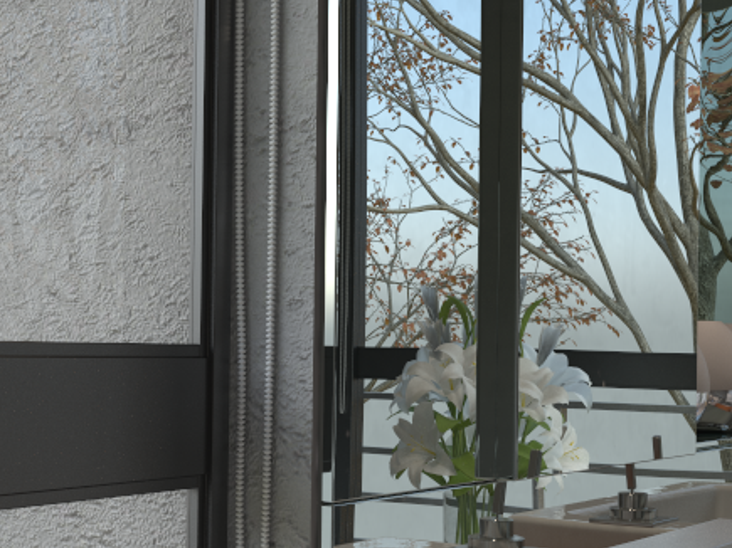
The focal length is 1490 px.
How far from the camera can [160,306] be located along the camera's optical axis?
507 centimetres

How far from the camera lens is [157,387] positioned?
36.5 inches

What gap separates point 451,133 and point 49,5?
4318 mm

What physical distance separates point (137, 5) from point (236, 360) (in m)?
4.44

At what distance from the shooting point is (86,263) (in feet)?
17.2

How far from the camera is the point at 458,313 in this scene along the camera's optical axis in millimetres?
1091

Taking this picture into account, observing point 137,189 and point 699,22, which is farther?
point 137,189

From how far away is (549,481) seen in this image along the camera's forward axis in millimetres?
1219

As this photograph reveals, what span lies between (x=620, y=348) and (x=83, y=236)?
395 centimetres

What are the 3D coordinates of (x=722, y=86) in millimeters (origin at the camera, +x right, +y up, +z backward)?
(477, 251, -2035)

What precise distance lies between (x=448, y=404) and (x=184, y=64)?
13.4ft

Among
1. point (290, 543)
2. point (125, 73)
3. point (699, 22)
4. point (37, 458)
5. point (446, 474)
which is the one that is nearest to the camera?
point (37, 458)

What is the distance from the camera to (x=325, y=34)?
965 millimetres

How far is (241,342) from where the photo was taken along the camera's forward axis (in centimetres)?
98

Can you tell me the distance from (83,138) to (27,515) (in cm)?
132

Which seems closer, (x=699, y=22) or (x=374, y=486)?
(x=374, y=486)

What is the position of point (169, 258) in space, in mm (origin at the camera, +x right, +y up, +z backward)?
(-686, 55, -5181)

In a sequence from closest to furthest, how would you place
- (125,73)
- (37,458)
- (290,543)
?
(37,458) < (290,543) < (125,73)

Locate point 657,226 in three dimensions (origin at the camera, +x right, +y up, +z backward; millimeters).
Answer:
(265, 43, -1378)

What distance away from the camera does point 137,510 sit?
4.86 meters

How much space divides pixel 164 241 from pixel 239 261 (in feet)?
13.9

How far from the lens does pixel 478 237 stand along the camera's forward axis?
1.12 m

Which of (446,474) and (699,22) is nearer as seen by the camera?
(446,474)
